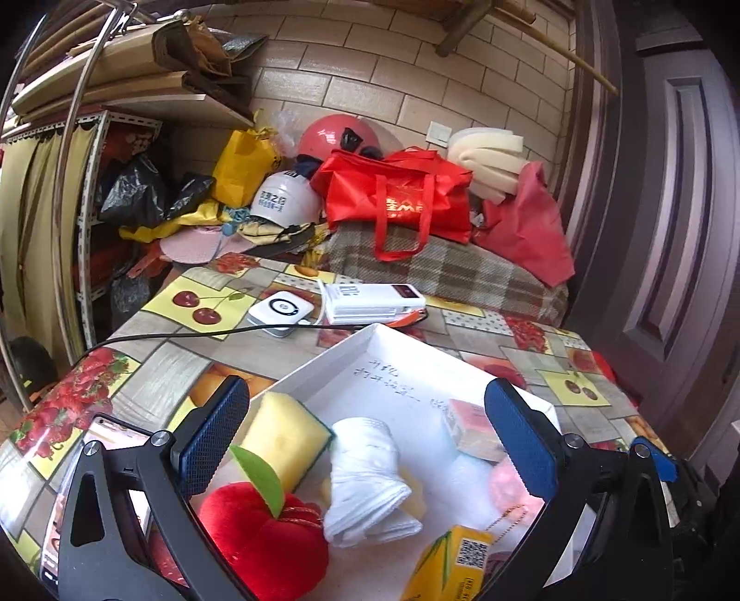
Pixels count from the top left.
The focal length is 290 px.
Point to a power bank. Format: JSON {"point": [370, 303]}
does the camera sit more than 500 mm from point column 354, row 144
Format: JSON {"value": true}
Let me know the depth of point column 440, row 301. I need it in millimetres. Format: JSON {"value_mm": 572}
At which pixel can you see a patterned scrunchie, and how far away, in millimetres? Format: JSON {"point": null, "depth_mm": null}
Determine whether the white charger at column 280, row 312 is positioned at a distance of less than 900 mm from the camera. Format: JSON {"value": true}
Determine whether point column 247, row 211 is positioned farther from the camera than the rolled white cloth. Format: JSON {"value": true}
